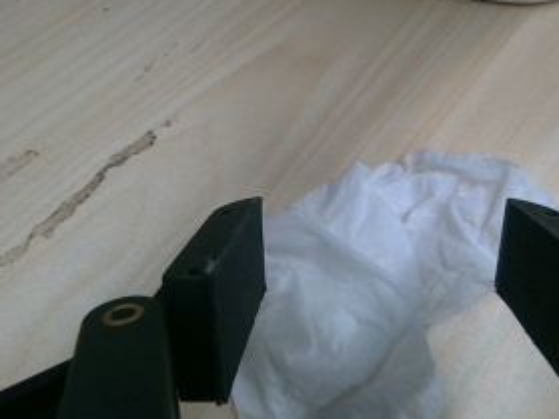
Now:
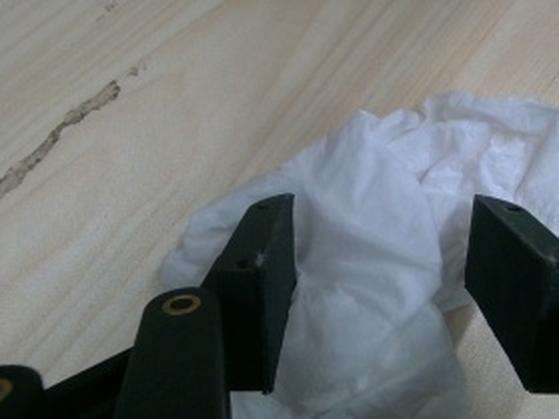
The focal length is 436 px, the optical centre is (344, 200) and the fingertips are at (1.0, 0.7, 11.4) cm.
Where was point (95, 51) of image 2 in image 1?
[135, 105]
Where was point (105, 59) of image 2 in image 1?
[143, 111]
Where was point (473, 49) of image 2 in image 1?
[446, 112]
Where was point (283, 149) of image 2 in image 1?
[291, 192]
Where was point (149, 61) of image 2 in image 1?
[180, 114]
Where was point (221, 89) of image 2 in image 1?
[239, 140]
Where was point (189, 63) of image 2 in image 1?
[213, 117]
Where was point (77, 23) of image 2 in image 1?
[120, 80]
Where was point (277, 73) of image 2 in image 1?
[286, 128]
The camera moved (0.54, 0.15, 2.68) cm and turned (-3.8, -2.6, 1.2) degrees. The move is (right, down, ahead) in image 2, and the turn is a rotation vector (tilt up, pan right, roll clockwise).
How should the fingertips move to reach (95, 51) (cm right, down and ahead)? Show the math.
Match in image 1: (135, 105)
Lens distortion: small
With the camera's turn undone = (135, 105) rotated by (3.8, 2.6, -1.2) degrees = (153, 81)
Parallax in x = 153 - 95 = 58 px
Pixels from centre = 153 - 344 = -191 px
Depth = (focal length × move right - pixels from centre × move ahead) / parallax = (436 × 0.54 - (-191) × 2.68) / 58 = (235.44 - (-511.88)) / 58 = 747.32 / 58 = 12.9 cm
Right of the camera ≈ -7.5 cm
Down from the camera ≈ -4.5 cm
Offset = (right, down, depth) - fingertips = (-7.5, -4.5, 12.9) - (1.0, 0.7, 11.4) = (-8.5, -5.2, 1.5) cm
Between the fingers? no
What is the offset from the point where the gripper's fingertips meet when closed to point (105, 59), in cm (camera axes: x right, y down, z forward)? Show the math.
Match in image 1: (143, 111)
Lens distortion: small
With the camera's turn undone = (143, 111) rotated by (3.8, 2.6, -1.2) degrees = (162, 87)
Parallax in x = 162 - 105 = 57 px
Pixels from centre = 162 - 344 = -182 px
Depth = (focal length × move right - pixels from centre × move ahead) / parallax = (436 × 0.54 - (-182) × 2.68) / 57 = (235.44 - (-487.76)) / 57 = 723.2 / 57 = 12.7 cm
Right of the camera = (x - centre x) × depth / focal length = (105 - 344) × 12.7 / 436 = -7.0 cm
Down from the camera = (y - centre y) × depth / focal length = (59 - 200) × 12.7 / 436 = -4.1 cm
Offset = (right, down, depth) - fingertips = (-7.0, -4.1, 12.7) - (1.0, 0.7, 11.4) = (-8.0, -4.8, 1.3) cm
Between the fingers? no
